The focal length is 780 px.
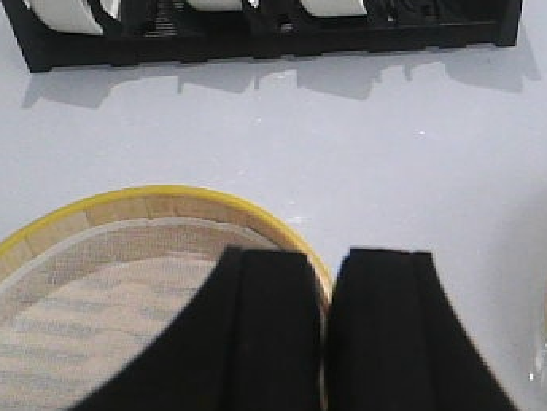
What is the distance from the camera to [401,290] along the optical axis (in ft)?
0.346

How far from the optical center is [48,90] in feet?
2.086

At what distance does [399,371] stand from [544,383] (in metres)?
0.382

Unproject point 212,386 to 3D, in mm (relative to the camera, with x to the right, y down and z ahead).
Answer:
(-6, 19, 84)

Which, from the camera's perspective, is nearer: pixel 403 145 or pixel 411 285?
pixel 411 285

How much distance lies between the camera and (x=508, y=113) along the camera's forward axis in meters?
0.573

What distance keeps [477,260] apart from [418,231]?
0.042 m

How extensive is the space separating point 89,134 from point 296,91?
0.527 ft

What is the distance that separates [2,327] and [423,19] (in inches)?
15.03

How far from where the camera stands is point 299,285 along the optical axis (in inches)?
4.21

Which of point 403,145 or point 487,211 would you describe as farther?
point 403,145

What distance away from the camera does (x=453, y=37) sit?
24.26 inches

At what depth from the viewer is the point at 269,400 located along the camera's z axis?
0.085 meters

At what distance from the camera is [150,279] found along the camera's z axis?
0.479 m

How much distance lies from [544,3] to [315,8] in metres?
0.207

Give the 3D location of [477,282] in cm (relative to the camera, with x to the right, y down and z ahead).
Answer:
(12.6, 4.8, 48.3)

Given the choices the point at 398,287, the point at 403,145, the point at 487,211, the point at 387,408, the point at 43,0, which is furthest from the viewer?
the point at 43,0

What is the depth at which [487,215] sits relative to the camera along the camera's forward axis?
1.688 ft

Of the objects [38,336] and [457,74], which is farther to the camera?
[457,74]

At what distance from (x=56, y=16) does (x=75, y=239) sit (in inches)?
8.55

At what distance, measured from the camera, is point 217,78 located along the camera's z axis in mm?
627

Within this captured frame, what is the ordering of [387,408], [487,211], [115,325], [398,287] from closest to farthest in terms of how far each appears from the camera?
[387,408] → [398,287] → [115,325] → [487,211]

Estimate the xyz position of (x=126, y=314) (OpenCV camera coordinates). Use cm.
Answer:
(-8.4, 6.2, 46.6)
